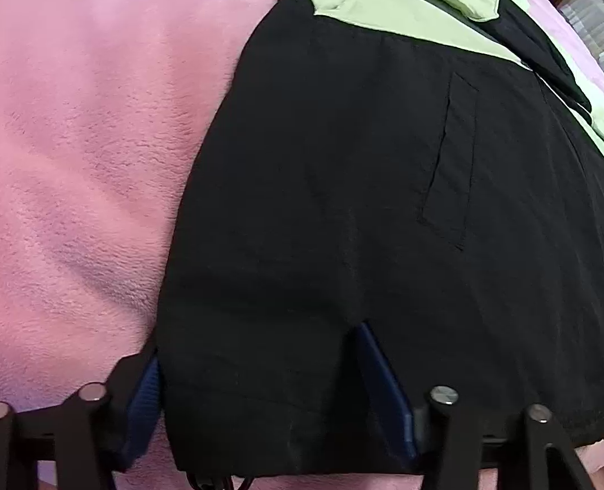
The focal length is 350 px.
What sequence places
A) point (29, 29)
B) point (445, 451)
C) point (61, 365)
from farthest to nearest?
point (29, 29)
point (61, 365)
point (445, 451)

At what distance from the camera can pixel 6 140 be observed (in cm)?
9.8

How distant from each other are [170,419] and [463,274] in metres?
0.131

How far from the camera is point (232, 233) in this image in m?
0.112

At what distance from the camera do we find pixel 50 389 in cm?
8.3

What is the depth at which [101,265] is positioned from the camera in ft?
0.328

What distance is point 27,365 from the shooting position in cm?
8.2

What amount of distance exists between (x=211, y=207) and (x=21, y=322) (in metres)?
0.078

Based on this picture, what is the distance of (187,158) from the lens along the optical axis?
0.123 metres

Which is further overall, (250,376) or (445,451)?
(250,376)

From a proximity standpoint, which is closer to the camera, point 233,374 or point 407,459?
point 407,459

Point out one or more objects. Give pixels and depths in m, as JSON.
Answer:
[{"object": "pink bed", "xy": [12, 110], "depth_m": 0.102}]

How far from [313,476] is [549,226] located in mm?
199

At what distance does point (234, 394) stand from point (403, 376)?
4.9cm

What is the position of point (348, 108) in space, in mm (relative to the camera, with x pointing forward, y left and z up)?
(155, -23, 64)

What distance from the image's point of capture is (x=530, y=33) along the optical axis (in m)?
0.335

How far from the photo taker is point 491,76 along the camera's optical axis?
0.225 metres

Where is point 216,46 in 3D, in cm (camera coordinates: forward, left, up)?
(14.1, 3.8, 9.4)
